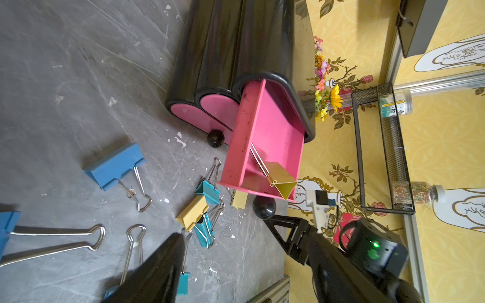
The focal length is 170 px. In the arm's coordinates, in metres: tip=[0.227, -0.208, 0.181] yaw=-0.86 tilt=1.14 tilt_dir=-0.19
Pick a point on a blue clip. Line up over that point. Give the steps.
Blue clip: at (108, 171)
Spot straight below the gripper: (105, 208)
Error right in the image ≈ -0.006 m
Error up in the image ≈ 0.037 m
Image right, in the arm's axes = (cos(yaw), sin(yaw)) = (cos(-0.86), sin(-0.86)) = (0.652, -0.758)
Image up, in the arm's axes = (-sin(yaw), cos(yaw)) = (0.758, 0.652)
Move = error right × image right + error up × image up = -0.006 × (0.652, -0.758) + 0.037 × (0.758, 0.652) = (0.024, 0.029) m
New position = tip + move = (0.227, -0.208) + (0.024, 0.029) = (0.251, -0.179) m
Distance to move = √(0.024² + 0.029²) = 0.038 m
Lined up before moving (within 0.02 m)? 0.038 ≥ 0.02, so no
